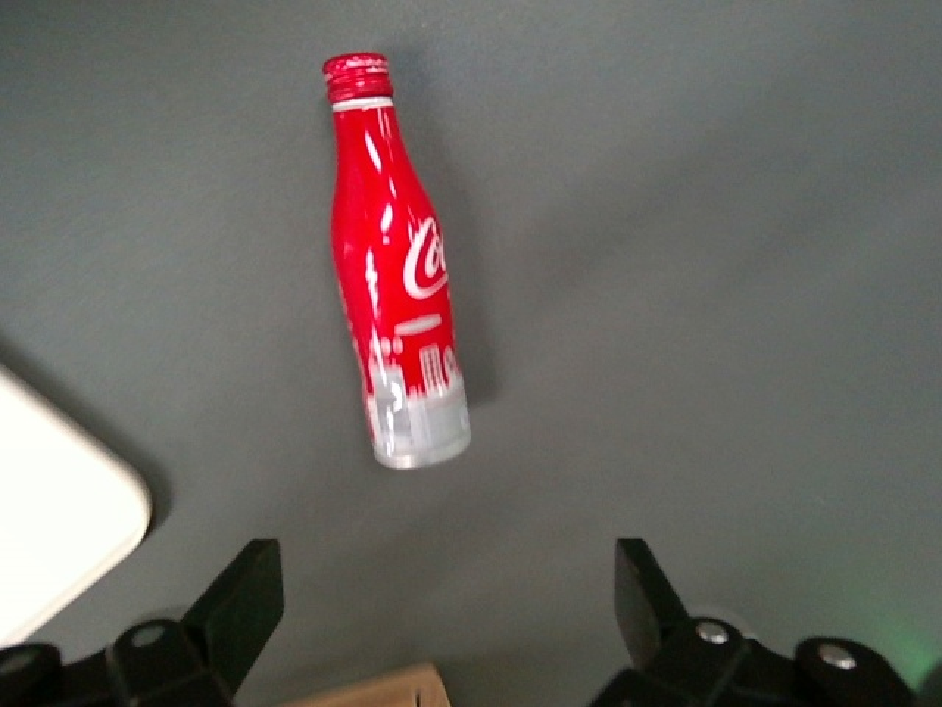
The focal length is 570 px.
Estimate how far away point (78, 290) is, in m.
0.276
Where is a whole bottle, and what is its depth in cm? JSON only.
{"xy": [396, 273], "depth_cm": 23.8}
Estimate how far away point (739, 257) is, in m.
0.315
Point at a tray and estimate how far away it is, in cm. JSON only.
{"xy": [58, 522], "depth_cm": 30.7}
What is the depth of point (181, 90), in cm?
25.6
